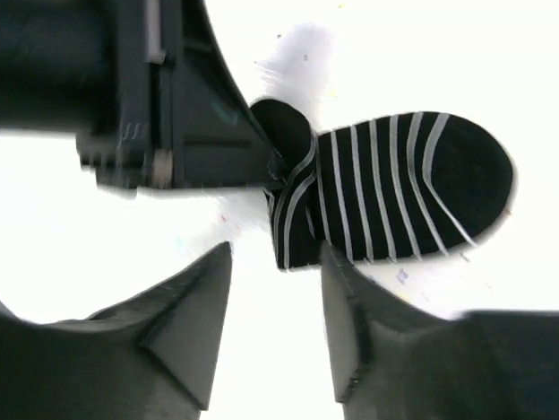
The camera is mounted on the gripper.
Question: Roughly how far is the point at (286, 120) from the point at (116, 133) in the actual scene?
(1) 4.2 inches
(2) 2.5 inches
Answer: (1)

Question: Between the point at (174, 350) and the point at (225, 401), what's the distance?
(1) 13.4 inches
(2) 6.3 inches
Answer: (2)

Question: which one closer to camera, the point at (174, 350) or the point at (459, 89)?
(1) the point at (174, 350)
(2) the point at (459, 89)
Answer: (1)

Question: camera to the point at (225, 401) longer than camera to the point at (179, 190)?
(1) Yes
(2) No
Answer: (1)

Question: Range to the point at (286, 120)?
(1) 13.0 inches
(2) 8.3 inches
Answer: (2)

Question: what is distance of the point at (471, 62) to the camera
(1) 7.6 inches
(2) 12.3 inches
Answer: (1)

